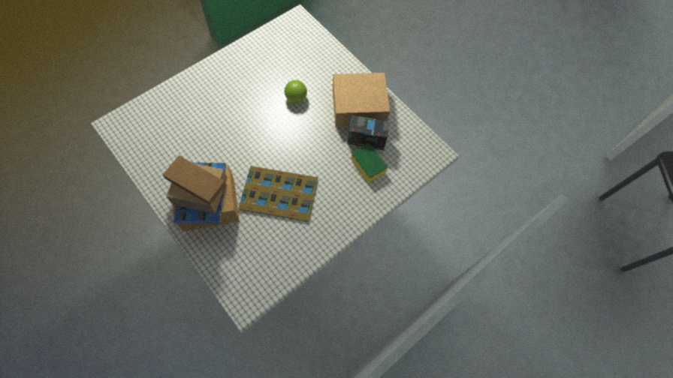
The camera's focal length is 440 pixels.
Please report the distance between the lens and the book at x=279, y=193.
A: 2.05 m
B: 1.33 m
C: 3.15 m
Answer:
B: 1.33 m
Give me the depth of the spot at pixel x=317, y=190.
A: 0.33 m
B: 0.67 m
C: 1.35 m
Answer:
C: 1.35 m
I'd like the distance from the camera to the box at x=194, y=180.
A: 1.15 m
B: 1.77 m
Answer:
A: 1.15 m
